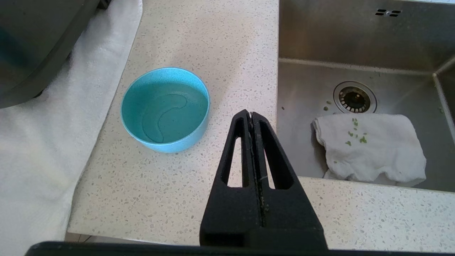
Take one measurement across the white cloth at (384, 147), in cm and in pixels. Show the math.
True span ≈ 26.8 cm
Edge pixels: (317, 141), (423, 151)
Span in the image = √((423 − 317)² + (151 − 141)²) = 106 px
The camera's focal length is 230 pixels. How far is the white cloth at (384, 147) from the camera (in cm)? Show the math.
Distance = focal length × true span / span in the image = 230 × 26.8 / 106 = 58.2 cm
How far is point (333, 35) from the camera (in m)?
0.592
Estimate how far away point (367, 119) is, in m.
0.594
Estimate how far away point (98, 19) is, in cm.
41.5
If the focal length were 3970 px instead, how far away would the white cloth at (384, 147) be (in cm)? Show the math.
Distance = focal length × true span / span in the image = 3970 × 26.8 / 106 = 1003.7 cm
